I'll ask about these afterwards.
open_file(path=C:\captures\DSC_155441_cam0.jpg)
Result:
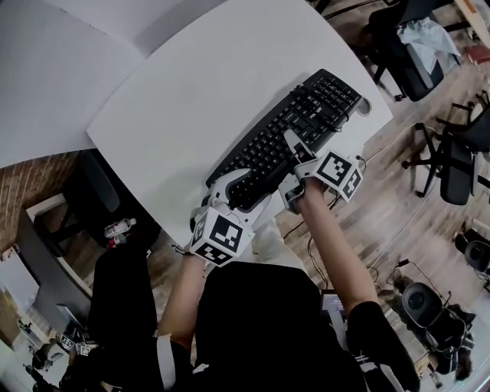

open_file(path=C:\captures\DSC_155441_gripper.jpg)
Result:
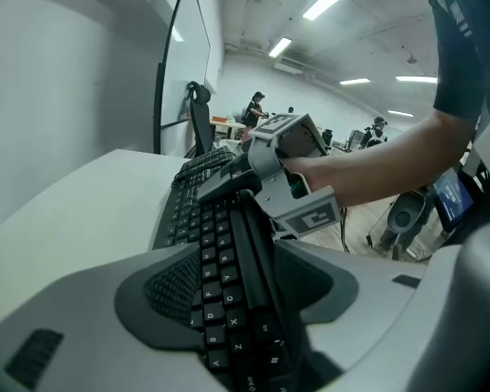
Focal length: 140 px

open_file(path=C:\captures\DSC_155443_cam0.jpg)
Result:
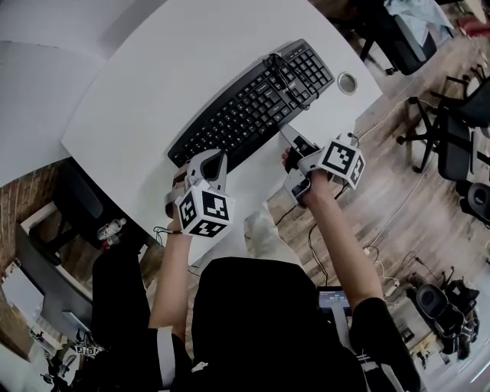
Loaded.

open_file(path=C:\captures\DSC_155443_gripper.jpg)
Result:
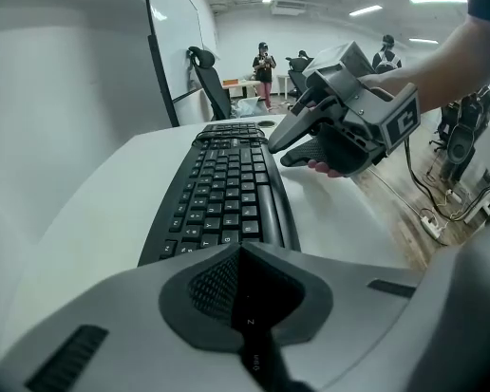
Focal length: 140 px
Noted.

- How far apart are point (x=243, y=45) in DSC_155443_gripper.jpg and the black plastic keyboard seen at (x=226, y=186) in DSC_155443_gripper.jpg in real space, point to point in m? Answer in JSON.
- {"estimate_m": 5.190}
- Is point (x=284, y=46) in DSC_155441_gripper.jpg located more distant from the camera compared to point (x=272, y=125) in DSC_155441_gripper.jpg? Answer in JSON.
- {"estimate": true}
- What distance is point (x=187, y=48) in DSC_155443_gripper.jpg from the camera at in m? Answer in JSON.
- {"estimate_m": 0.637}
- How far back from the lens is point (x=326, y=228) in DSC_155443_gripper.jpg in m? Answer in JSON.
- {"estimate_m": 0.166}
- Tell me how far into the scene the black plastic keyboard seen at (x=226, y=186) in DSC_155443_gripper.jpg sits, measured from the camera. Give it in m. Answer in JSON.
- {"estimate_m": 0.192}
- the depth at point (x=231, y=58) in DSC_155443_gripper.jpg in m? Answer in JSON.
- {"estimate_m": 3.135}
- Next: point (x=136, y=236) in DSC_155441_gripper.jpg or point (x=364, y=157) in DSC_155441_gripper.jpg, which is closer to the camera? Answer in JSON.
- {"estimate": "point (x=364, y=157) in DSC_155441_gripper.jpg"}
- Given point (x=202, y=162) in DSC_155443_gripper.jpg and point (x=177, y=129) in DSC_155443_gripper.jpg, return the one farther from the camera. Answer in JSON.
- {"estimate": "point (x=177, y=129) in DSC_155443_gripper.jpg"}
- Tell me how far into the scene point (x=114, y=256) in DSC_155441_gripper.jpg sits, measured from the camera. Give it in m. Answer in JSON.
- {"estimate_m": 0.166}
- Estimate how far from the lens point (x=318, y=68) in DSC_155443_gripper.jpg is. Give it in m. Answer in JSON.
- {"estimate_m": 0.123}
